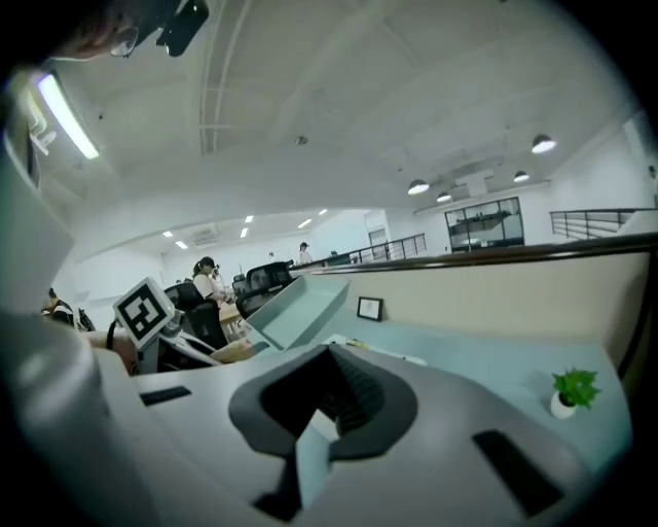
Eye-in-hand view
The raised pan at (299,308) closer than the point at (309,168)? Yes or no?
Yes
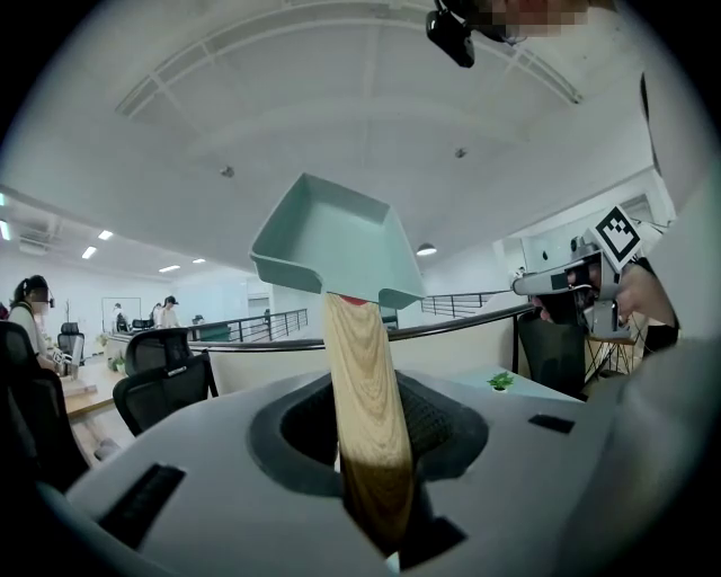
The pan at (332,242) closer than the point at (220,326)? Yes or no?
Yes
